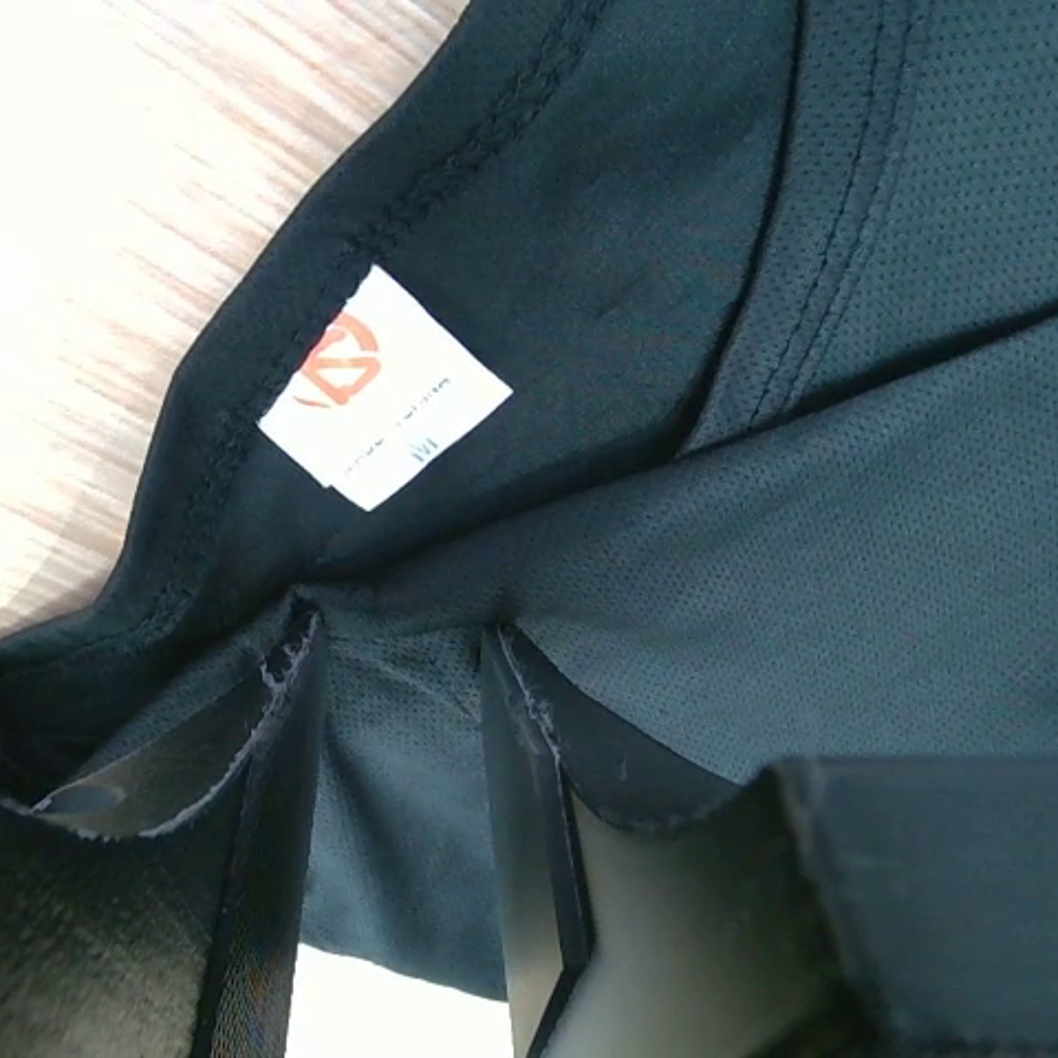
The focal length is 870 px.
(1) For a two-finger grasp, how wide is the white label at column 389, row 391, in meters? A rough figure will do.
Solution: 0.03 m
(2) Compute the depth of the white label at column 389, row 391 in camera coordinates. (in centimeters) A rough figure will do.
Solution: 12 cm
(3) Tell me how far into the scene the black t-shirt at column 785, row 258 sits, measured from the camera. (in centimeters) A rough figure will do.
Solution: 11 cm
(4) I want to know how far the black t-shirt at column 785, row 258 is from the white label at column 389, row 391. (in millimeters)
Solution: 56 mm
